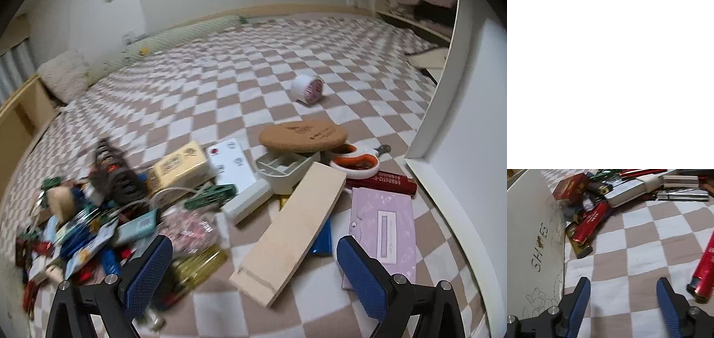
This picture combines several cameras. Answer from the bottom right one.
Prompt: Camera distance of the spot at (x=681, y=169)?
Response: 21.1 centimeters.

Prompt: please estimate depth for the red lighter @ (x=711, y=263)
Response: 11.3 centimeters.

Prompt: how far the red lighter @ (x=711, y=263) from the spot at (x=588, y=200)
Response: 21.1 centimeters.

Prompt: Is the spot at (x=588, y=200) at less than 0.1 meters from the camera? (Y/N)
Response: N.

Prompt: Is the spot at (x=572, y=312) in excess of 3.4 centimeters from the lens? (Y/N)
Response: Y.

